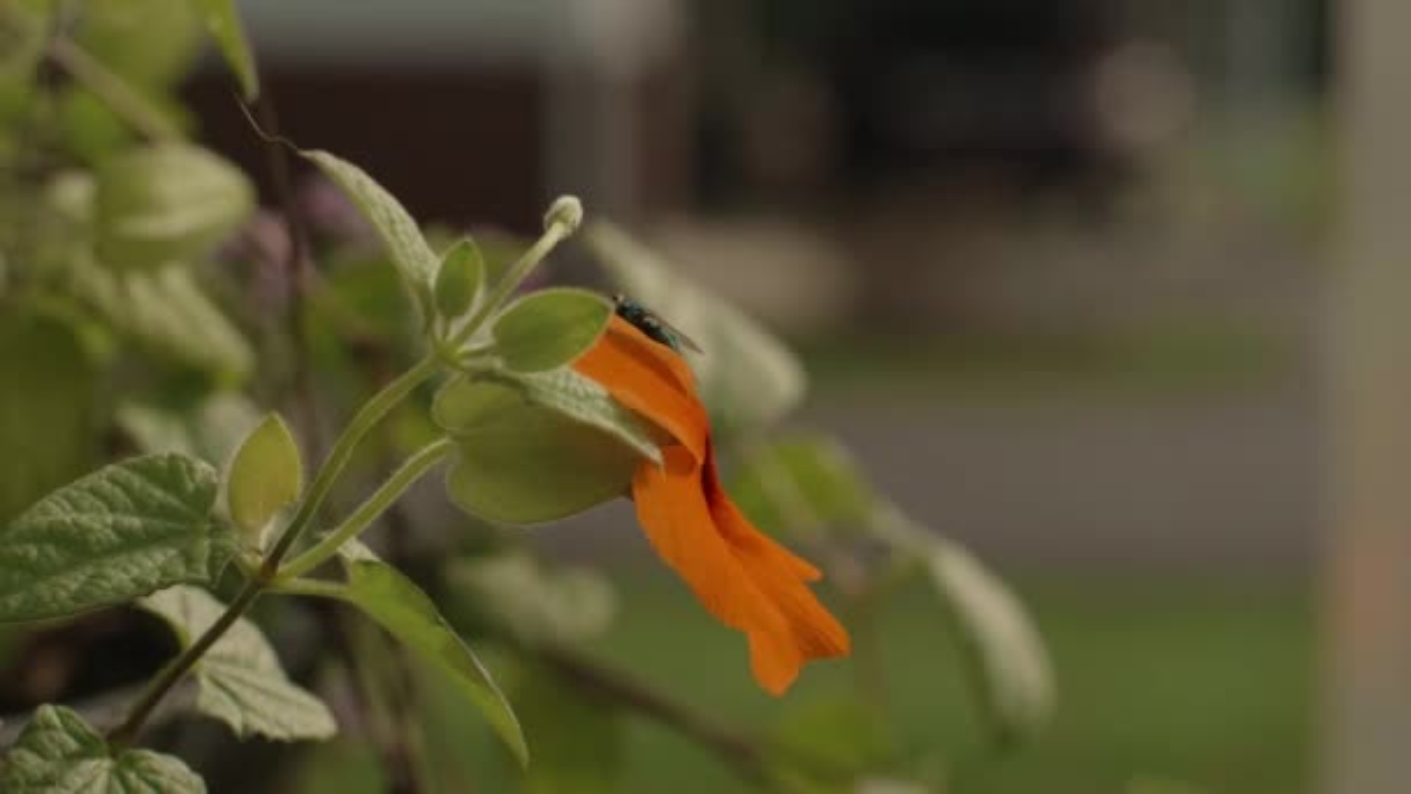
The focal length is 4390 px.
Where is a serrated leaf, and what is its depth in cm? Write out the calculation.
Pixel: (715, 328)
Endpoints: (590, 224), (787, 412)
Size in the image = sqrt((787 - 590)^2 + (412 - 224)^2) = 272 px
Actual size ≈ 3.2 cm
Depth = focal length * actual size / size in the image = 4390 * 3.2 / 272 = 51.6 cm
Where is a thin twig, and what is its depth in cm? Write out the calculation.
Pixel: (293, 268)
Endpoints: (265, 87), (316, 453)
Size in the image = sqrt((316 - 265)^2 + (453 - 87)^2) = 370 px
Actual size ≈ 4.2 cm
Depth = focal length * actual size / size in the image = 4390 * 4.2 / 370 = 49.8 cm
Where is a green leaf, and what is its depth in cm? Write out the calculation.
Pixel: (551, 398)
Endpoints: (437, 393), (653, 430)
Size in the image = sqrt((653 - 437)^2 + (430 - 393)^2) = 219 px
Actual size ≈ 1.8 cm
Depth = focal length * actual size / size in the image = 4390 * 1.8 / 219 = 36.1 cm
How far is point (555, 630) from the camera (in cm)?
57.1
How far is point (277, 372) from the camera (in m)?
0.598
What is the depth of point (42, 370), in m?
0.528
